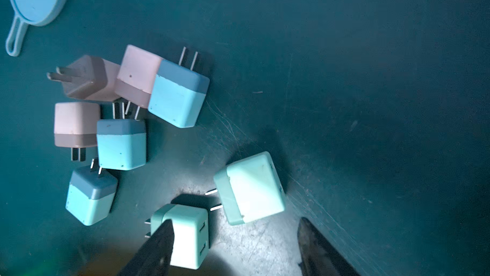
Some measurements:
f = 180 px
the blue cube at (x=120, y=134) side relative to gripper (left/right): left
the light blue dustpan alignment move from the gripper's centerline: left 26 cm, then up 12 cm
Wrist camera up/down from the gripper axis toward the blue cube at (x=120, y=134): up
